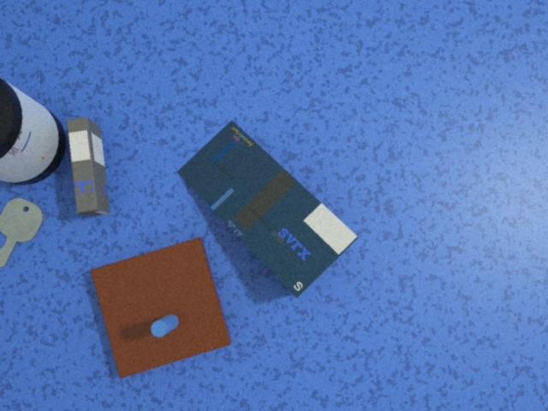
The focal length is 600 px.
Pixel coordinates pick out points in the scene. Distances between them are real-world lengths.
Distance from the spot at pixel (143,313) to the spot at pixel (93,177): 0.094 metres
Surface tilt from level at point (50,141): 90 degrees
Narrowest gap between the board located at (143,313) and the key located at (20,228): 0.047 metres
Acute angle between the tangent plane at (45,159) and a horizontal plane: 90 degrees
